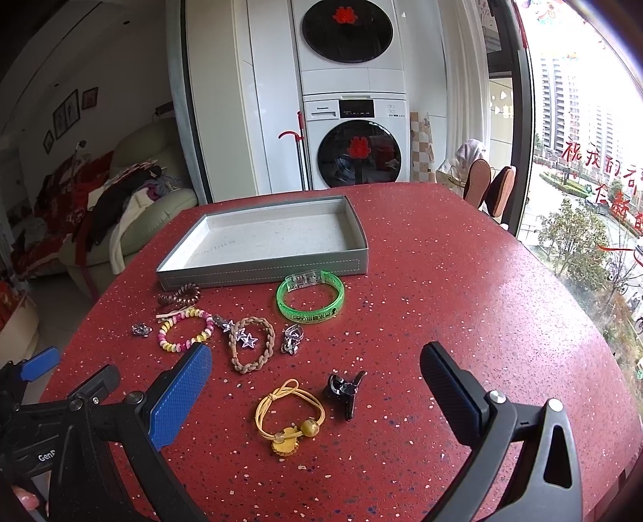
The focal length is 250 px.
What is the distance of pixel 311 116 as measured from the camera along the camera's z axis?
1186mm

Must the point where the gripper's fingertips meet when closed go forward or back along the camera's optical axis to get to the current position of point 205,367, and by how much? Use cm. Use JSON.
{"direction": "back", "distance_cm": 2.8}

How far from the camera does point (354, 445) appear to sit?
143mm

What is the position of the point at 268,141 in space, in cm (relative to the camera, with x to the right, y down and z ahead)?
(-28.0, -80.2, 131.8)

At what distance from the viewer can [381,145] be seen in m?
1.26

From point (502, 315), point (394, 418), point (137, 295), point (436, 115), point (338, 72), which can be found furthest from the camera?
point (436, 115)

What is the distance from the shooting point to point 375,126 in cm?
119.7

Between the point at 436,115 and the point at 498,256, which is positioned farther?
the point at 436,115

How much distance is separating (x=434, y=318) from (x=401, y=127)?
53.62 inches

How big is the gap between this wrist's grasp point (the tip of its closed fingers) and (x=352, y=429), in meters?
0.09

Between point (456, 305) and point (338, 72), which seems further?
point (338, 72)

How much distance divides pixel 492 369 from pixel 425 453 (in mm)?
101

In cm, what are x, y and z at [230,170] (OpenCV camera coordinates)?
(-42.7, -52.7, 112.6)

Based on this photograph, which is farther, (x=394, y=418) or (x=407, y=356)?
(x=407, y=356)

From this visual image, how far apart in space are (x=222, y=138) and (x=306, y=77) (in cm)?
59.0

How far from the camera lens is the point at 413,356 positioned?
7.88 inches

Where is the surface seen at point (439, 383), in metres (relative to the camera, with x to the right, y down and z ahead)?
(0.050, 0.044, 0.083)

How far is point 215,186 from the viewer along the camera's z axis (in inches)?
46.43

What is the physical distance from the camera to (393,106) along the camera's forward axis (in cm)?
111.5

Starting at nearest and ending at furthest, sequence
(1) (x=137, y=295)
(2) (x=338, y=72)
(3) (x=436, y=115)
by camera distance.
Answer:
(1) (x=137, y=295) < (2) (x=338, y=72) < (3) (x=436, y=115)

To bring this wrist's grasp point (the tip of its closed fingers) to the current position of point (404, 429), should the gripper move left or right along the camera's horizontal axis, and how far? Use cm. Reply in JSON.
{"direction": "right", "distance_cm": 6.5}

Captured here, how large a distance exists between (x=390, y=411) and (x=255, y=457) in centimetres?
10.7

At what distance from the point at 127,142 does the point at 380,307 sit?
2041 mm

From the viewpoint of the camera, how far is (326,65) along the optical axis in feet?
3.26

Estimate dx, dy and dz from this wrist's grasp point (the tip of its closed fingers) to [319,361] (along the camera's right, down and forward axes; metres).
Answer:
(0.003, 0.041, 0.081)

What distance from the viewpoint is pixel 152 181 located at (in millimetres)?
1091

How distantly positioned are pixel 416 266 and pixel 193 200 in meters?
1.24
